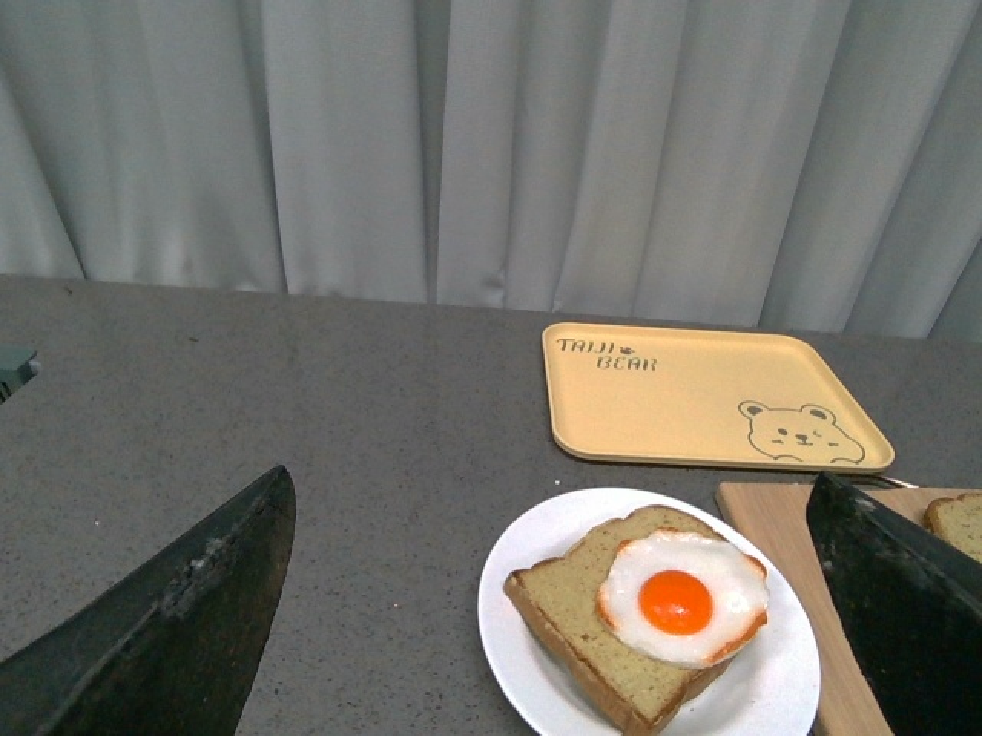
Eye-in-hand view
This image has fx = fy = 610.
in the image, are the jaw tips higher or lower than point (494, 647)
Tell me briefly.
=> The jaw tips are higher in the image.
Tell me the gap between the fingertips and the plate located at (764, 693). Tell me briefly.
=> It's 12.4 in.
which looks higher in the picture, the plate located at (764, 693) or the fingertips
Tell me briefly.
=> In the picture, the fingertips appear higher than the plate located at (764, 693).
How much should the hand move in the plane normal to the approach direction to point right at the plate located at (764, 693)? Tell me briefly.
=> Go 5.6 in to the right and 9.9 in down.
